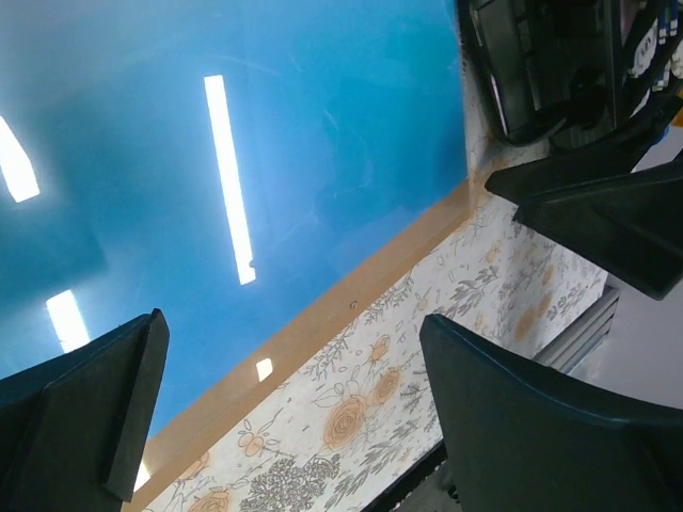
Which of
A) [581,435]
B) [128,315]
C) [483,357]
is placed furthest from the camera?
[128,315]

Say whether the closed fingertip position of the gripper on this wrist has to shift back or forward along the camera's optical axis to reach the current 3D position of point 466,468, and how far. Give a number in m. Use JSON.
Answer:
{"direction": "back", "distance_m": 0.037}

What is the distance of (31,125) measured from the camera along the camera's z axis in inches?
5.15

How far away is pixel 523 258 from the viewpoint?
1.416 ft

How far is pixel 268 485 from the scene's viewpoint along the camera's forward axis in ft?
0.897

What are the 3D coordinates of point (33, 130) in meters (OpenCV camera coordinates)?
(-0.094, -0.038, 0.131)

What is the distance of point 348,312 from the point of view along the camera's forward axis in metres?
0.269

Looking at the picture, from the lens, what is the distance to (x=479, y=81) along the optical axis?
0.287 meters

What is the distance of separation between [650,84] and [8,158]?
41.0 cm

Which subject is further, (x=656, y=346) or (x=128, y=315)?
(x=656, y=346)

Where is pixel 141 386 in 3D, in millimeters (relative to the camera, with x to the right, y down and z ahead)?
(-54, 35, 118)

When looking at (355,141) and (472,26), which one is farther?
(472,26)

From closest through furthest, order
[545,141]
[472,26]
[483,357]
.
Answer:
[483,357]
[472,26]
[545,141]

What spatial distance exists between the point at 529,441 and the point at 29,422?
0.084m

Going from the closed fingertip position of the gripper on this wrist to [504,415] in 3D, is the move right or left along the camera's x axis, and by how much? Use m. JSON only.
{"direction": "right", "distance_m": 0.047}

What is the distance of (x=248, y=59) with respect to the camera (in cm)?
17.6

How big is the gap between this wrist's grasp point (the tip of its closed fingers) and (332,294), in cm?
10.6

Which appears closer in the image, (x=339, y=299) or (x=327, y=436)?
(x=339, y=299)

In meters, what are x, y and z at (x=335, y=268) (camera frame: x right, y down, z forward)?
(-0.004, 0.007, 0.249)

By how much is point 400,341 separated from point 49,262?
9.34 inches

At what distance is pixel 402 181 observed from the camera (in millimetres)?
264

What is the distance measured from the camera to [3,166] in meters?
0.129

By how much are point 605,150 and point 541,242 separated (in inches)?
6.09

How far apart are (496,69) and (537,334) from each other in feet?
1.133

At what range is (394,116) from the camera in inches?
9.57

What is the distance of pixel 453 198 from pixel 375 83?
10.6cm

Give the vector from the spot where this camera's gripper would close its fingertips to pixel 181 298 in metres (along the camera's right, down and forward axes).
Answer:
(-0.051, -0.003, 0.038)
